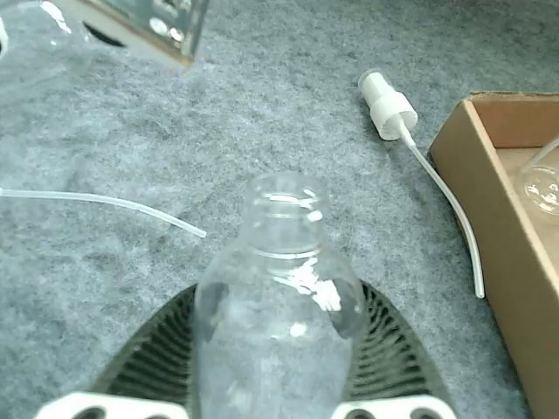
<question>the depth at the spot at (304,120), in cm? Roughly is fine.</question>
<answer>Around 23 cm.</answer>
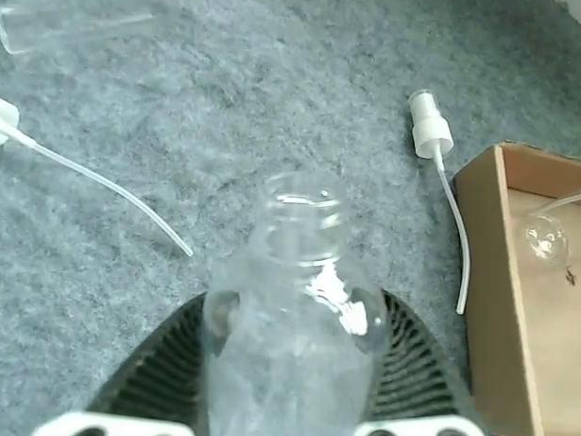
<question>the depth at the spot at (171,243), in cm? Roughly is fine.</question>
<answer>Around 22 cm.</answer>
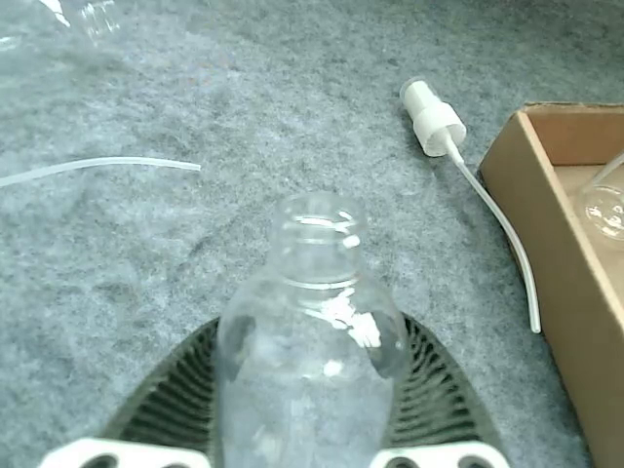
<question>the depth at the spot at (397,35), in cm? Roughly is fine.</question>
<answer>Around 28 cm.</answer>
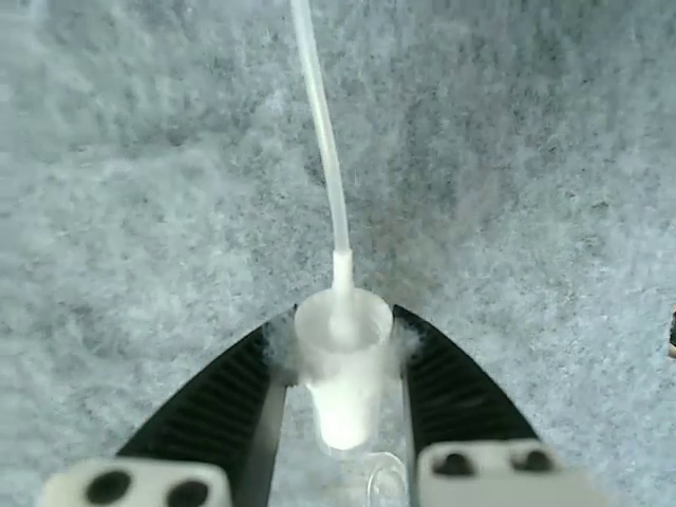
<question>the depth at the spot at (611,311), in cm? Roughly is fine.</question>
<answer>Around 18 cm.</answer>
